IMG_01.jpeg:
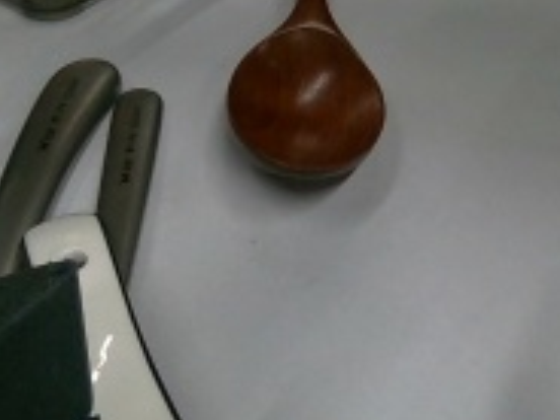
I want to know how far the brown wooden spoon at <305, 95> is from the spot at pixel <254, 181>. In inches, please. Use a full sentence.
The distance of the brown wooden spoon at <305, 95> from the spot at pixel <254, 181> is about 1.0 in.

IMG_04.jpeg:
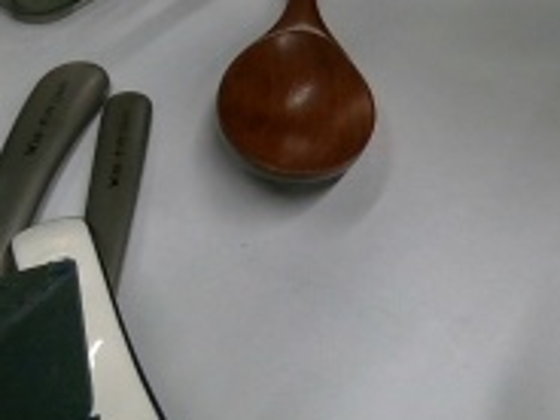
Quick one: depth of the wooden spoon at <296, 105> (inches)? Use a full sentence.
The depth of the wooden spoon at <296, 105> is 6.8 in.

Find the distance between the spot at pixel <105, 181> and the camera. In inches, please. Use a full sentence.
The estimated depth of the spot at pixel <105, 181> from the camera is 6.6 in.

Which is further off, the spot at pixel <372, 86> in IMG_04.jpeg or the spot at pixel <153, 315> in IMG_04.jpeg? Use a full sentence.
Of the spot at pixel <372, 86> in IMG_04.jpeg and the spot at pixel <153, 315> in IMG_04.jpeg, the more distant from the viewpoint is the spot at pixel <372, 86> in IMG_04.jpeg.

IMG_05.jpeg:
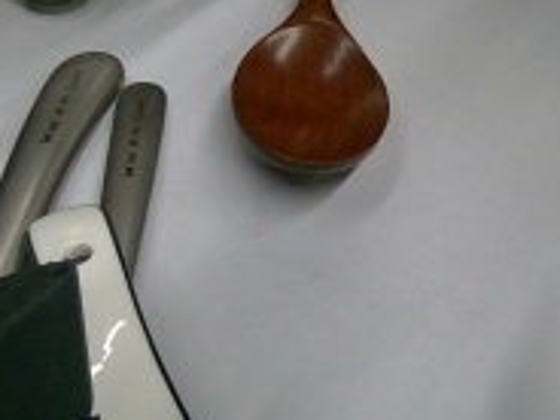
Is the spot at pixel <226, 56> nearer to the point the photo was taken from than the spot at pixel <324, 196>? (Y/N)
N

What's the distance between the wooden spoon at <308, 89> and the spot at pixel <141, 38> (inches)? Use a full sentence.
The estimated distance from the spot at pixel <141, 38> to the wooden spoon at <308, 89> is 2.5 in.

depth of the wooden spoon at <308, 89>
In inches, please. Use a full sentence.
The range from the camera to the wooden spoon at <308, 89> is 6.9 in.

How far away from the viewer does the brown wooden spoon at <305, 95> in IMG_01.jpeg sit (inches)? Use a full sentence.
The camera's distance to the brown wooden spoon at <305, 95> in IMG_01.jpeg comes out to 6.9 in.

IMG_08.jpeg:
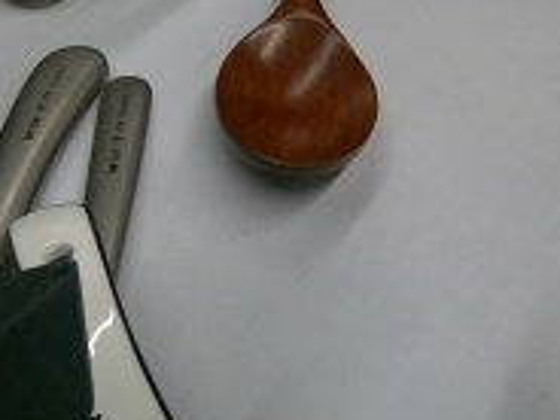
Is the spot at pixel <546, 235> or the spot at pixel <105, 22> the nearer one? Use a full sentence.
Of the two, the spot at pixel <546, 235> and the spot at pixel <105, 22>, the one nearest the camera is the spot at pixel <546, 235>.

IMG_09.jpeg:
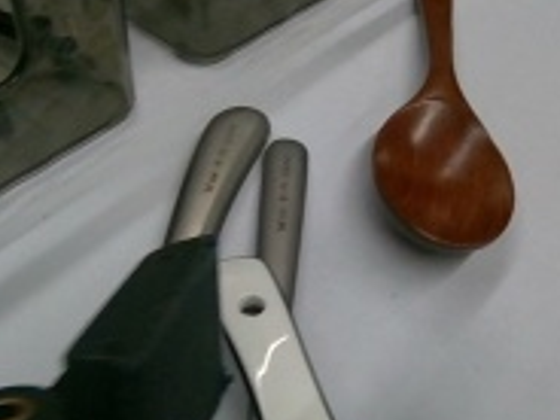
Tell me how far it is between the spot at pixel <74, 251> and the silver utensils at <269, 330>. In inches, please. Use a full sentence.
The straight-line distance between the spot at pixel <74, 251> and the silver utensils at <269, 330> is 2.4 in.

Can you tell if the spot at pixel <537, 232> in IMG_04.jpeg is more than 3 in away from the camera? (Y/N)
Y

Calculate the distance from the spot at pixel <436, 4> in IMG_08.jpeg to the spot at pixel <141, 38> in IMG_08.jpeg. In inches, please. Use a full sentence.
The segment joining the spot at pixel <436, 4> in IMG_08.jpeg and the spot at pixel <141, 38> in IMG_08.jpeg has a length of 3.9 in.

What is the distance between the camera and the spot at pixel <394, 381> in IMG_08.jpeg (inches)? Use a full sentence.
The picture puts the spot at pixel <394, 381> in IMG_08.jpeg at a depth of 5.4 in.

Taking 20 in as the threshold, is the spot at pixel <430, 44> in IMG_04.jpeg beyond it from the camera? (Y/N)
N

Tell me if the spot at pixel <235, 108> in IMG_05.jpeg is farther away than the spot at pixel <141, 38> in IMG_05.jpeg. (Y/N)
N

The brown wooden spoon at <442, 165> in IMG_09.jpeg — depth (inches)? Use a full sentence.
The range from the camera to the brown wooden spoon at <442, 165> in IMG_09.jpeg is 7.3 in.

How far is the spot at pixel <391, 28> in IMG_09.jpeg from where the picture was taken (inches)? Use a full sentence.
The spot at pixel <391, 28> in IMG_09.jpeg appears at a camera distance of 10.0 in.

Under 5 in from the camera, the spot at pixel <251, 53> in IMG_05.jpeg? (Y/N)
N

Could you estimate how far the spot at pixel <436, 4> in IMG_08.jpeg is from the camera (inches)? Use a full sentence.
The spot at pixel <436, 4> in IMG_08.jpeg appears at a camera distance of 8.9 in.

